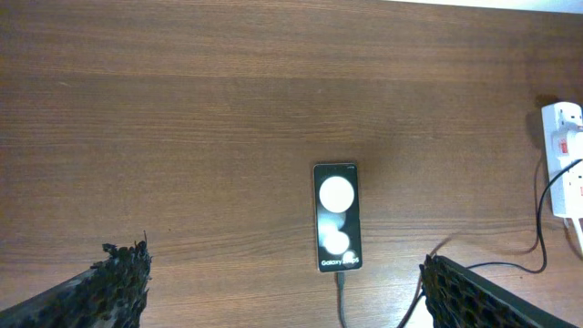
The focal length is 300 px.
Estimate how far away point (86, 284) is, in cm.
6.9
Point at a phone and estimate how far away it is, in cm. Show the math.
Pixel: (339, 247)
Edge pixels: (334, 164), (340, 269)
Span in the image = sqrt((340 - 334)**2 + (269 - 164)**2) = 105 px
Physical span ~ 16.2 cm
Distance = focal length * physical span / span in the image = 300 * 16.2 / 105 = 46.3 cm
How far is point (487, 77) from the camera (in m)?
0.540
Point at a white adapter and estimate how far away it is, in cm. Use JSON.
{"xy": [561, 113], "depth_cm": 53.0}
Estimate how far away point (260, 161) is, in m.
0.455
